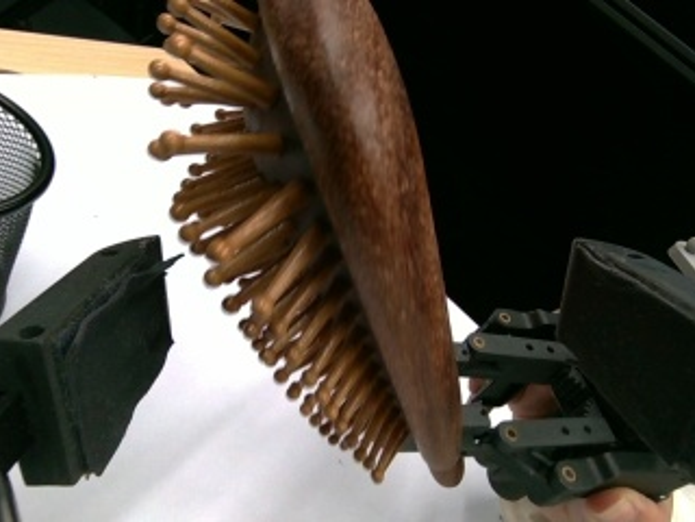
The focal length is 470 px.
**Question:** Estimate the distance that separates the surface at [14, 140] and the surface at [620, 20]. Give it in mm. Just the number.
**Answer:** 1058

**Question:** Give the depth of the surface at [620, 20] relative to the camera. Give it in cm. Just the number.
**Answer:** 91.2

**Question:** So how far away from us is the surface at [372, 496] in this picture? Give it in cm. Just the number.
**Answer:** 29.9

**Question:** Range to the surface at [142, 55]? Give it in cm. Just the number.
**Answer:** 53.3

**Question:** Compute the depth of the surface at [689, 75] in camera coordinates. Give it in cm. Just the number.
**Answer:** 87.4

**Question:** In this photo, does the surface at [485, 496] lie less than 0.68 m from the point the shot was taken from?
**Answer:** Yes

